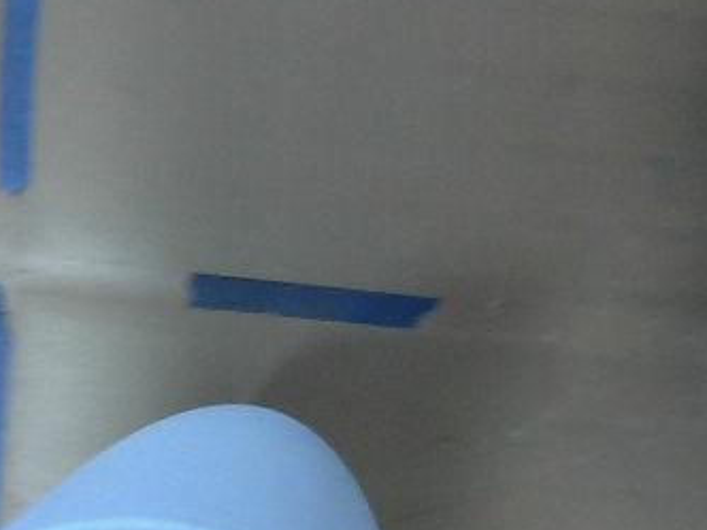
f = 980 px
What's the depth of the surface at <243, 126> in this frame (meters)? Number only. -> 0.290
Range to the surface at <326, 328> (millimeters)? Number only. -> 293
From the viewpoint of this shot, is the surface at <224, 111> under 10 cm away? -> Nope.
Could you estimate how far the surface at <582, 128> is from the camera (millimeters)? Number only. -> 290
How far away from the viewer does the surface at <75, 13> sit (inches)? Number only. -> 11.3
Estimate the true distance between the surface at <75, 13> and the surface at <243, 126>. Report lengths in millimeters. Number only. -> 57
